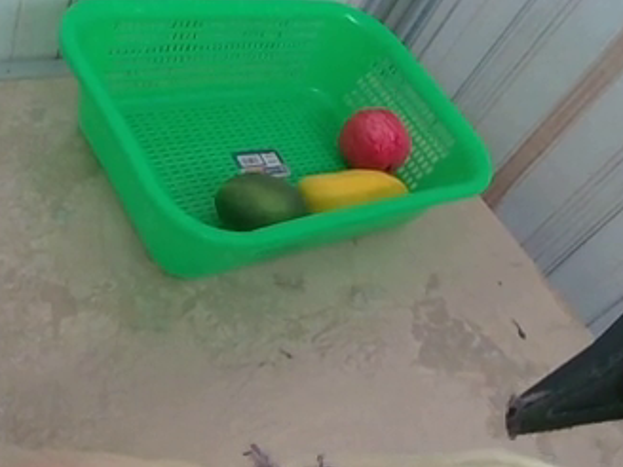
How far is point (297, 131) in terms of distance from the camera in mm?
775

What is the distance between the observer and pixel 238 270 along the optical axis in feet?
2.043

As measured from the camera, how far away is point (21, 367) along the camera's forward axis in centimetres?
48.4

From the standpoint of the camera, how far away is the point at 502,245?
2.695 ft

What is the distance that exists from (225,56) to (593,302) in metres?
0.494

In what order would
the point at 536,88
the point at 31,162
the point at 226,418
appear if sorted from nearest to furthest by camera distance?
the point at 226,418 → the point at 31,162 → the point at 536,88

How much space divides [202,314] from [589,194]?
48.1 cm

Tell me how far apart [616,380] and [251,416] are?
355 mm

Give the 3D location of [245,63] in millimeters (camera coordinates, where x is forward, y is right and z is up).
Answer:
(753, -67, 172)

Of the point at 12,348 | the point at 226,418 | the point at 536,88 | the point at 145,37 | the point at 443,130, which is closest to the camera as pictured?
the point at 12,348

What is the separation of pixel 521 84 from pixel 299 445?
0.523 m

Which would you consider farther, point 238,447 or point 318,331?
point 318,331

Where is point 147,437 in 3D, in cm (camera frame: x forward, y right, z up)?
(49.4, -11.1, -13.8)

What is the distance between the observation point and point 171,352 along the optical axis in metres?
0.544

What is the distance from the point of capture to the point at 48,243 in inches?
21.85

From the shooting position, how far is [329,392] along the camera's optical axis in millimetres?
588

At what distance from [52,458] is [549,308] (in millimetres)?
546

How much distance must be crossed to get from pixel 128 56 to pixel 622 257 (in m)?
0.559

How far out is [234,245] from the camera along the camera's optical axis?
20.13 inches

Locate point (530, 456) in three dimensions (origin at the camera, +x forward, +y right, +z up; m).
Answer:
(0.642, 0.190, -0.194)

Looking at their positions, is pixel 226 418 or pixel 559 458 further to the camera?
pixel 559 458

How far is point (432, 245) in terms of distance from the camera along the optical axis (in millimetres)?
765

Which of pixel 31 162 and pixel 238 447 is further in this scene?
pixel 31 162
